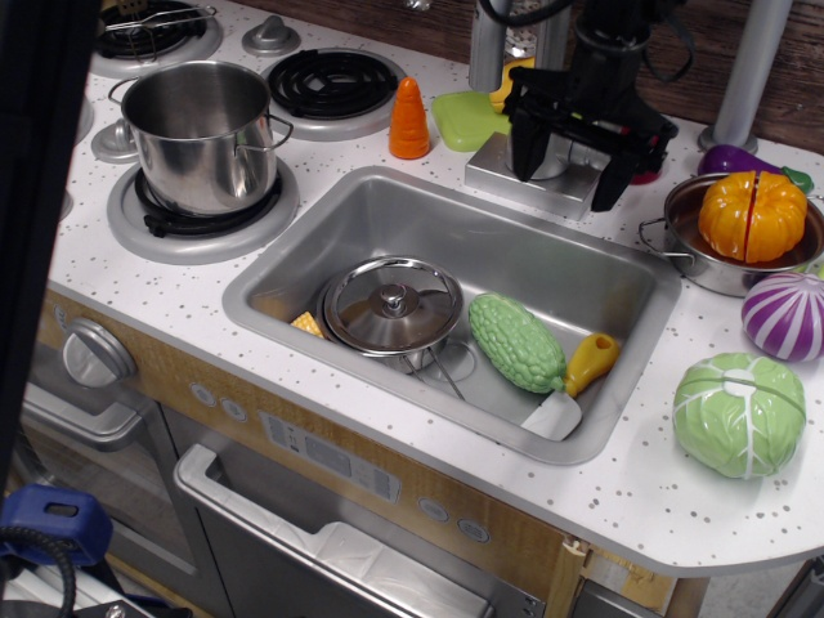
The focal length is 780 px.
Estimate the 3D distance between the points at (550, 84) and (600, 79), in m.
0.04
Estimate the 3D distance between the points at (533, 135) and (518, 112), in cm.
1.9
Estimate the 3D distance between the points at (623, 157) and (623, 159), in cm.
0.1
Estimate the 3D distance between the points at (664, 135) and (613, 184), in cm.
4.3
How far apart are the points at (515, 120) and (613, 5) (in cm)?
9.4
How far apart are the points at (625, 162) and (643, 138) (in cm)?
1.7
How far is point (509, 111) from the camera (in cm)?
47.9
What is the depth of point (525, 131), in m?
0.47
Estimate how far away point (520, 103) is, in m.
0.47
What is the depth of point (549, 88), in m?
0.45
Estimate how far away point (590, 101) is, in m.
0.44
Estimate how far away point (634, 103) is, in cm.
44.8
